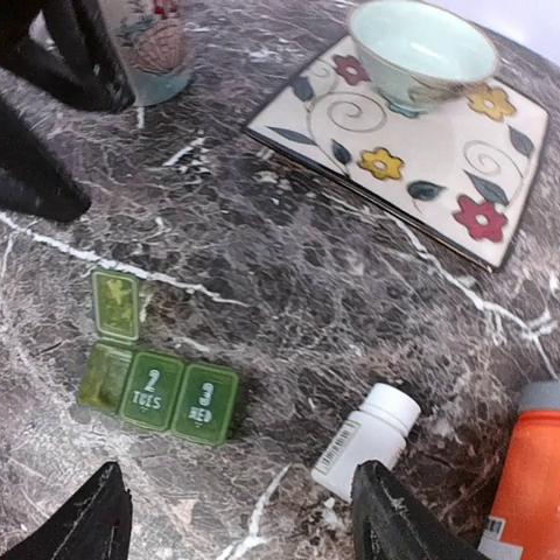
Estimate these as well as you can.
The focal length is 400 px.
Suppose a hand presses on the camera-view right side of the orange bottle seen at x=537, y=513 and shoves it sideways; will the orange bottle seen at x=537, y=513 go away from the gripper or toward the gripper?
toward the gripper
To nudge the orange bottle seen at x=537, y=513 with the gripper, which way should the gripper head, left or right, from the camera's view?
right
